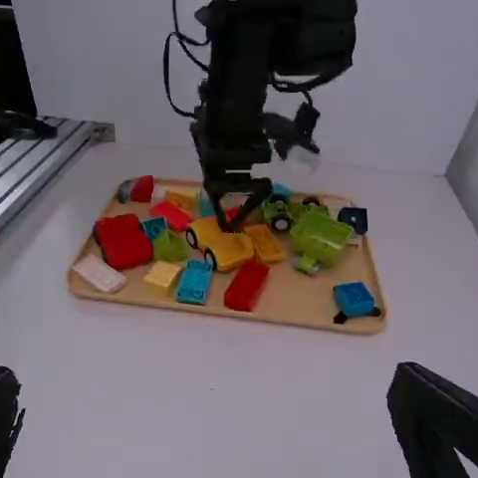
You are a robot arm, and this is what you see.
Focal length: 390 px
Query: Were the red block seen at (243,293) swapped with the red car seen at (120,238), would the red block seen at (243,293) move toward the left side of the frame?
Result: yes
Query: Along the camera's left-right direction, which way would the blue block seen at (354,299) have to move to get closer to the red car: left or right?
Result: left
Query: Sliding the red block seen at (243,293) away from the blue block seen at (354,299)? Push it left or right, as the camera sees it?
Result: left
